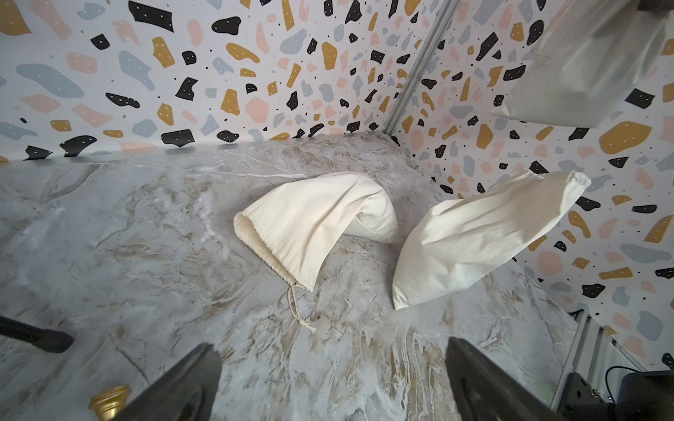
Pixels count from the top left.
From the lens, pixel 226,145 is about fifty-three centimetres away.
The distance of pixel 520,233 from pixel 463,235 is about six centimetres.
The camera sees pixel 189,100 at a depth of forty-four centimetres.
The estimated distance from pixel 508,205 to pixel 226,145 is fifty-three centimetres.
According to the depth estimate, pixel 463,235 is thirty-two centimetres from the camera.
